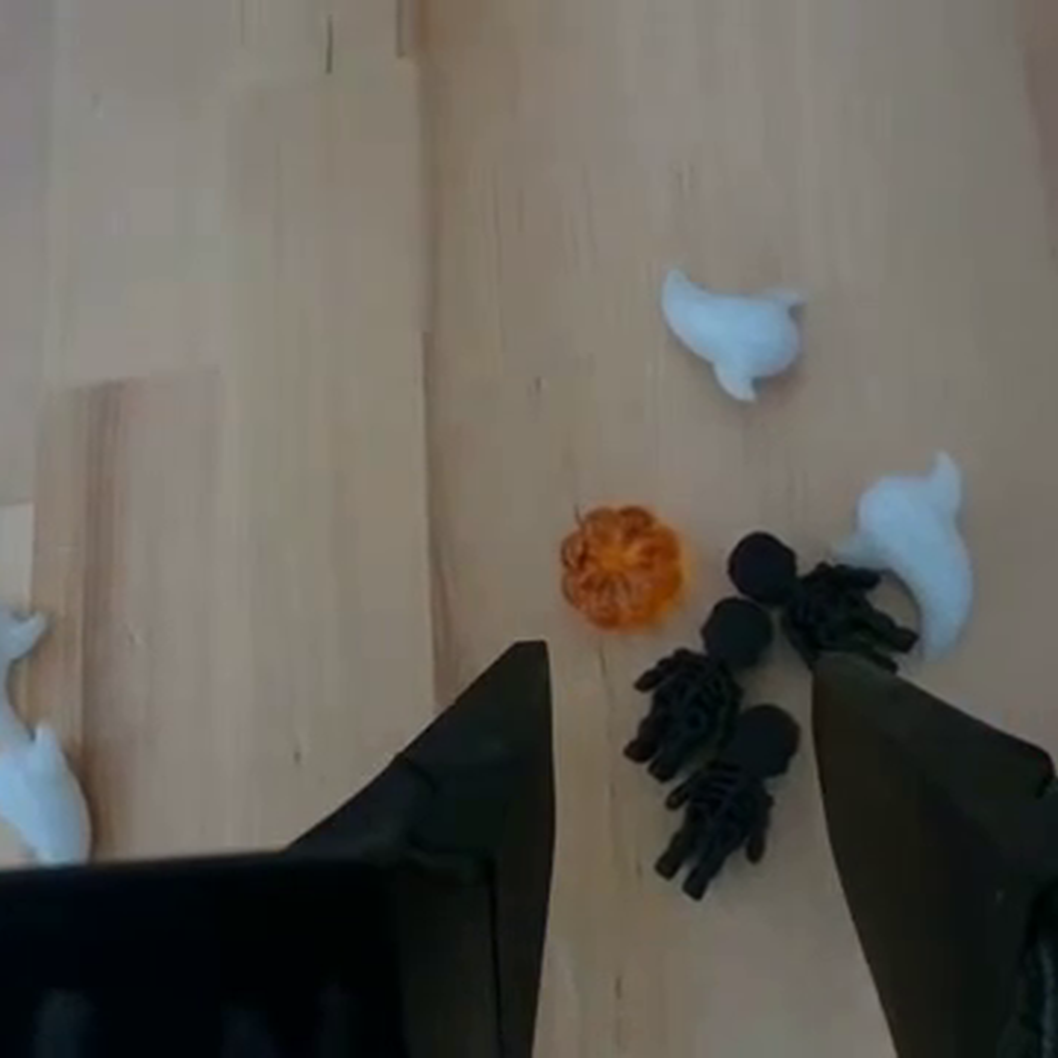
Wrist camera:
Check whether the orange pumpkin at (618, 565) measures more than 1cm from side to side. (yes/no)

yes

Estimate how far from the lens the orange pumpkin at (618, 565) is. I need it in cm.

Somewhere near 17.3cm.

